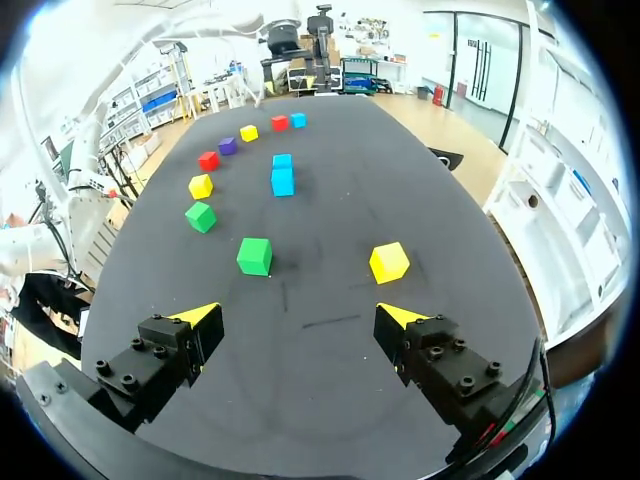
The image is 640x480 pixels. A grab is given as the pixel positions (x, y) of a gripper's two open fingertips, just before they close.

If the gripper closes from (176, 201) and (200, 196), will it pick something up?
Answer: No

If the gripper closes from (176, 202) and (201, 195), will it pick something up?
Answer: No

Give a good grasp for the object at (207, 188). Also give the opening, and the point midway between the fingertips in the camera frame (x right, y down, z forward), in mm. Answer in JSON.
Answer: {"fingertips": [[186, 199], [215, 179]], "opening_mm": 64, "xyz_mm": [-188, -78, 340]}

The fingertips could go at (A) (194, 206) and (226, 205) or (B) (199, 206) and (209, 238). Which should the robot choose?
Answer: B

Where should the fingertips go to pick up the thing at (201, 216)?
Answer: [[190, 234], [214, 209]]

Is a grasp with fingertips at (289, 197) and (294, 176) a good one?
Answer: Yes

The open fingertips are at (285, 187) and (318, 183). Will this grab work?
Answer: No

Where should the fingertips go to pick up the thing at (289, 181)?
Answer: [[267, 187], [301, 185]]

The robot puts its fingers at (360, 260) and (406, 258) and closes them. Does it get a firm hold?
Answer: Yes

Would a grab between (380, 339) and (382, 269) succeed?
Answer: No

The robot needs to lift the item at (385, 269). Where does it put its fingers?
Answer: [[381, 240], [403, 296]]

